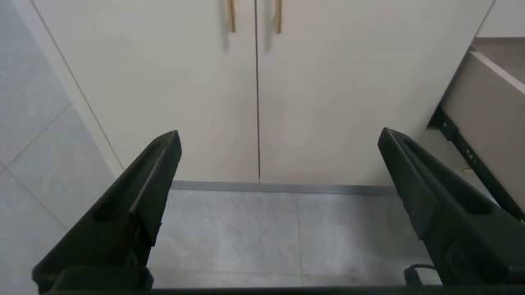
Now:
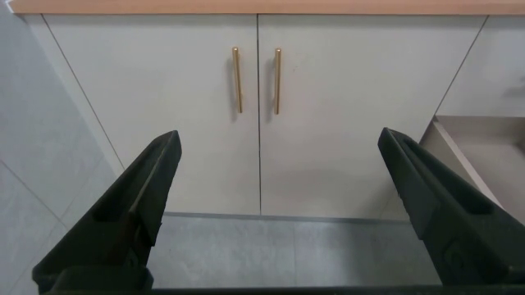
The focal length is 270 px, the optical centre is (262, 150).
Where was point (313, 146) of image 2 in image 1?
[323, 81]
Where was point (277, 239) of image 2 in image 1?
[279, 212]
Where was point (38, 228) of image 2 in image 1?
out of view
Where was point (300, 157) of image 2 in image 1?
[307, 99]
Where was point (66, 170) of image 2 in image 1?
[19, 105]
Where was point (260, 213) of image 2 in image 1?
[259, 181]
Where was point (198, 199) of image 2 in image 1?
[187, 161]
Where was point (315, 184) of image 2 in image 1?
[324, 137]
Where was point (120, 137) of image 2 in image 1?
[91, 73]
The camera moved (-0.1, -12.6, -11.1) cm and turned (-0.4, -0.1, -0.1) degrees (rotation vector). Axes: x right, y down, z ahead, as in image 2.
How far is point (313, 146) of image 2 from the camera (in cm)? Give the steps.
In image 1: (323, 81)
Lens distortion: small
Corrected for the turn = (323, 81) rotated by (0.4, 0.1, 0.1) degrees = (324, 79)
Disparity in y = 79 - 146 = -67 px
Pixels from centre = 79 - 150 = -71 px
Depth = (focal length · move down - pixels from centre · move ahead) / disparity = (270 · (-12.6) - (-71) · (-11.1)) / (-67) = (-3402 - 788.1) / (-67) = -4190.1 / (-67) = 62.5 cm
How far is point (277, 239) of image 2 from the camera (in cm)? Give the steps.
In image 1: (279, 212)
Lens distortion: small
Corrected for the turn = (279, 212) rotated by (0.4, 0.1, 0.1) degrees = (279, 210)
Disparity in y = 210 - 239 = -29 px
Pixels from centre = 210 - 150 = 60 px
Depth = (focal length · move down - pixels from centre · move ahead) / disparity = (270 · (-12.6) - 60 · (-11.1)) / (-29) = (-3402 - (-666)) / (-29) = -2736 / (-29) = 94.3 cm
